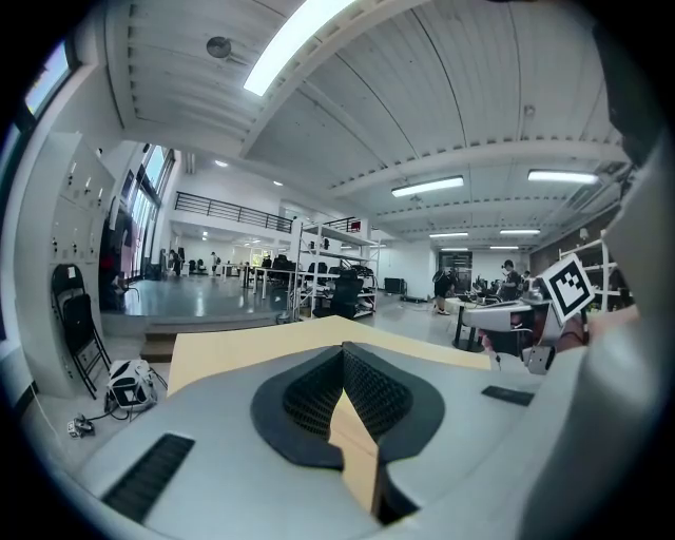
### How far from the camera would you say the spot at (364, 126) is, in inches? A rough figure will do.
I'd estimate 60 in.

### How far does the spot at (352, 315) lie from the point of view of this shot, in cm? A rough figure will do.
It's about 226 cm away.

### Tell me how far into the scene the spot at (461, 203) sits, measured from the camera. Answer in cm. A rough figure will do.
Maybe 300 cm.

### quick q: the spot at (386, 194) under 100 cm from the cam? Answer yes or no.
No

